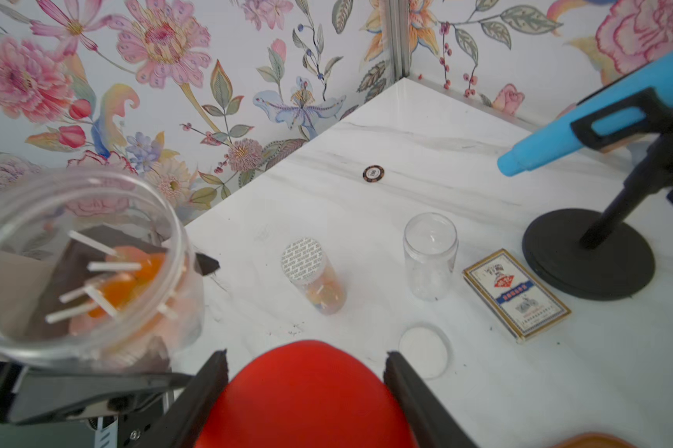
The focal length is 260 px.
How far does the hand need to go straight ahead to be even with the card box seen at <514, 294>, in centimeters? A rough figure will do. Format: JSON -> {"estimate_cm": 18}
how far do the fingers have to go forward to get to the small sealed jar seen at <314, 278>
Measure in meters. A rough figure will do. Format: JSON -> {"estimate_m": 0.18}
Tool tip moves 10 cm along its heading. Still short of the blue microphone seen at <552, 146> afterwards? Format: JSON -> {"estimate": true}
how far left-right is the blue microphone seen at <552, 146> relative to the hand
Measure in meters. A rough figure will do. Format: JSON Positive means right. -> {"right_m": 0.22}
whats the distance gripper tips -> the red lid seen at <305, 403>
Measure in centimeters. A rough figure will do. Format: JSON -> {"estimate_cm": 2}
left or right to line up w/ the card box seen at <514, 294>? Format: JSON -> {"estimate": "right"}
